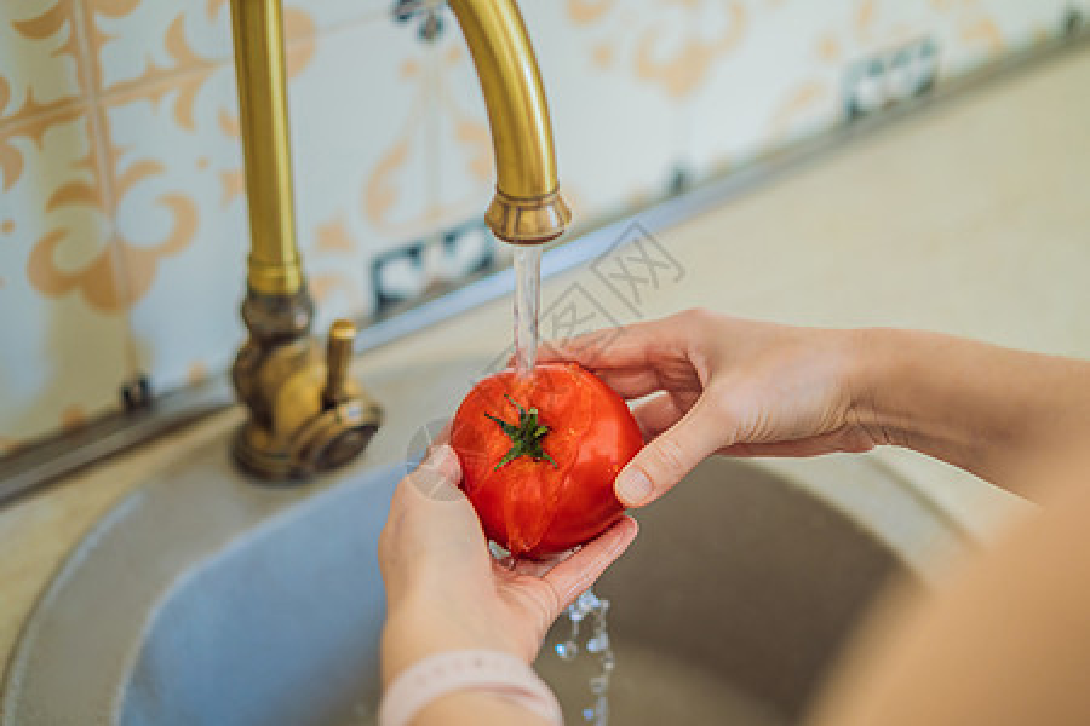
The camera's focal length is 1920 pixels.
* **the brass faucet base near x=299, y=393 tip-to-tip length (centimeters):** 9
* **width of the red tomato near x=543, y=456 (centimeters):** 8
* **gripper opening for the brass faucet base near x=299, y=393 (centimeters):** 5
